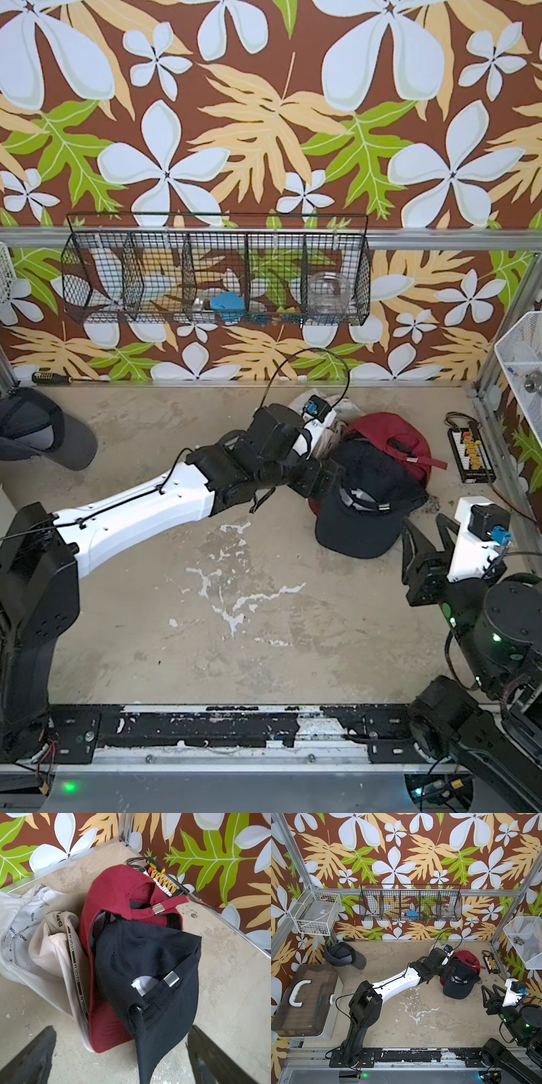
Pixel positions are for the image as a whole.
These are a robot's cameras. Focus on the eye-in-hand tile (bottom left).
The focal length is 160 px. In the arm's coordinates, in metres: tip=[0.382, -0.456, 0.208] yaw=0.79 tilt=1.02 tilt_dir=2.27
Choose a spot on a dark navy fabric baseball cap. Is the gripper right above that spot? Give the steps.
Dark navy fabric baseball cap: at (143, 955)
Spot straight below the gripper: (109, 1043)
Error right in the picture ≈ 0.053 m
Error up in the picture ≈ 0.124 m
Picture right, in the arm's axes = (cos(yaw), sin(yaw)) = (cos(0.79), sin(0.79)) = (0.704, 0.710)
Picture up, in the arm's axes = (-sin(yaw), cos(yaw)) = (-0.710, 0.704)
Move = error right × picture right + error up × picture up = 0.053 × (0.704, 0.710) + 0.124 × (-0.710, 0.704) = (-0.051, 0.125) m
Goal = tip + move = (0.382, -0.456) + (-0.051, 0.125) = (0.331, -0.331) m
Length of the move = √((-0.051)² + 0.125²) = 0.135 m
Lined up (within 0.02 m)? 0.135 ≥ 0.02, so no
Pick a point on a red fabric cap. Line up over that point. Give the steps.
Red fabric cap: at (113, 889)
Spot straight below the gripper: (109, 1043)
Error right in the picture ≈ -0.008 m (as if seen from straight overhead; perspective puts the point's pixel right of the landing spot)
Error up in the picture ≈ 0.157 m
Picture right, in the arm's axes = (cos(yaw), sin(yaw)) = (cos(0.79), sin(0.79)) = (0.704, 0.710)
Picture up, in the arm's axes = (-sin(yaw), cos(yaw)) = (-0.710, 0.704)
Move = error right × picture right + error up × picture up = -0.008 × (0.704, 0.710) + 0.157 × (-0.710, 0.704) = (-0.117, 0.105) m
Goal = tip + move = (0.382, -0.456) + (-0.117, 0.105) = (0.265, -0.351) m
Length of the move = √((-0.117)² + 0.105²) = 0.157 m
Lined up already (within 0.02 m)? 0.157 ≥ 0.02, so no
